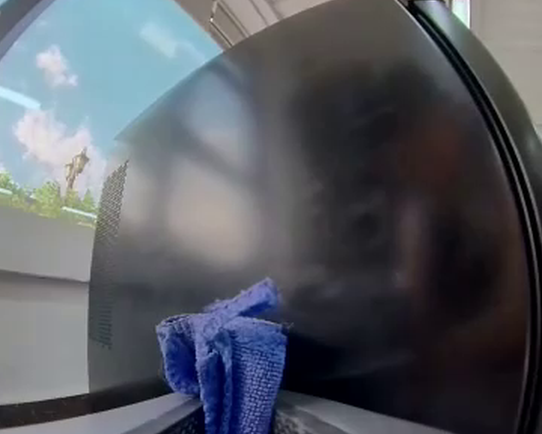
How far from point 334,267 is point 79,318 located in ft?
1.365

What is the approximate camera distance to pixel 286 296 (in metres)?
0.100

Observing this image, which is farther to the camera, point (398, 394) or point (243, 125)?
point (243, 125)

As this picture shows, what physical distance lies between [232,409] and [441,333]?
0.082 meters

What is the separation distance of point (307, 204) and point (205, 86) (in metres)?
0.153

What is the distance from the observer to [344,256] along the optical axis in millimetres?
95

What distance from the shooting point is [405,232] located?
3.44 inches

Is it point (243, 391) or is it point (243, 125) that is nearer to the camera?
point (243, 391)

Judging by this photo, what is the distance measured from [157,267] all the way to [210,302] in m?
0.058

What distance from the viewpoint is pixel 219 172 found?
0.481ft

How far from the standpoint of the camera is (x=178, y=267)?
13.8 cm

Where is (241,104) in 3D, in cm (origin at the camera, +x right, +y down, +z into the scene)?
(-1.9, -7.9, 15.8)

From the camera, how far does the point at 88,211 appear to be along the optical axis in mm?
659

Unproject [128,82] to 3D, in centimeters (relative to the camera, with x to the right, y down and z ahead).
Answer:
(-63.1, -67.6, 92.8)

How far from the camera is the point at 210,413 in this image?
5.8 cm

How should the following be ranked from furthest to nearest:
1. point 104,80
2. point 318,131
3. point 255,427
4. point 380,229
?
point 104,80 > point 318,131 > point 380,229 > point 255,427

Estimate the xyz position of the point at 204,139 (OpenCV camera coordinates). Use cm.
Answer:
(-4.8, -5.9, 16.6)

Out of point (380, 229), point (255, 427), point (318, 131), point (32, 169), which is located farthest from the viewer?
point (32, 169)

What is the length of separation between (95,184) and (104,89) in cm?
44.4

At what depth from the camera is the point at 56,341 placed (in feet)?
0.745

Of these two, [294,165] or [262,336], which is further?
[294,165]

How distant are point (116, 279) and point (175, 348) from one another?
0.439ft

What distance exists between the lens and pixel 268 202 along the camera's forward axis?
0.399 ft
